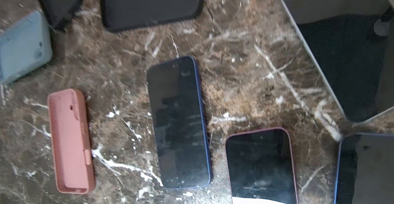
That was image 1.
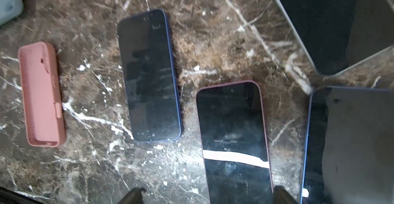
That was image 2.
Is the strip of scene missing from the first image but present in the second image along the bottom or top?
bottom
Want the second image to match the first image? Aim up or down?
up
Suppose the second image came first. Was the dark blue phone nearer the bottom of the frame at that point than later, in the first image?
no
